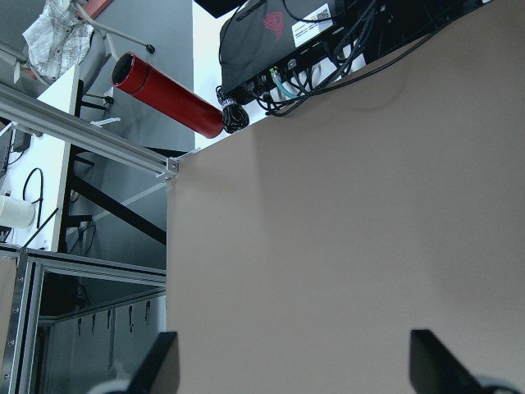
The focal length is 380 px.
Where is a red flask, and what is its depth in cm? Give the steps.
Pixel: (167, 93)
Edges: (115, 64), (220, 133)
Size in the image = √((220 - 115)² + (133 - 64)²) = 126 px
Physical size ≈ 24.2 cm
Distance from the camera = focal length · physical size / size in the image = 380 · 24.2 / 126 = 73.0 cm
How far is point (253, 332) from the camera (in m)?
0.60
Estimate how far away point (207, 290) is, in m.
0.69
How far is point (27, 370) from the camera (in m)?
0.91
